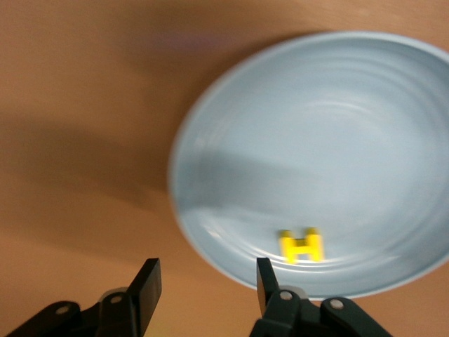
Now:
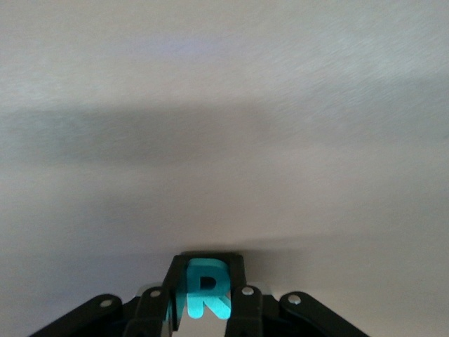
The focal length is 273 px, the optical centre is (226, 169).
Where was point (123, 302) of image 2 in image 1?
on the gripper
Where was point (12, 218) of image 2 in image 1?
out of view
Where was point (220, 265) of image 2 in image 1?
moved
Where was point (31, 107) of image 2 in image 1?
out of view
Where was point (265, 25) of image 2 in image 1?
out of view
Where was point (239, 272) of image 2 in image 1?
on the gripper
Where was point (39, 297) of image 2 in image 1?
out of view
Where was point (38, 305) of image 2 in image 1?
out of view
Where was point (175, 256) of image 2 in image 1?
on the gripper
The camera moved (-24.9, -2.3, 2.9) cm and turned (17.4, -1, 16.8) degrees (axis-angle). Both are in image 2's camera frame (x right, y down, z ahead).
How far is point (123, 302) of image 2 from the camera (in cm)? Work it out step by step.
In image 1: it moves with the camera, so can't triangulate
Depth ≈ 16.6 cm
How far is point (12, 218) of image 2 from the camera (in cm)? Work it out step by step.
In image 1: out of view, so can't triangulate
Depth ≈ 15.5 cm
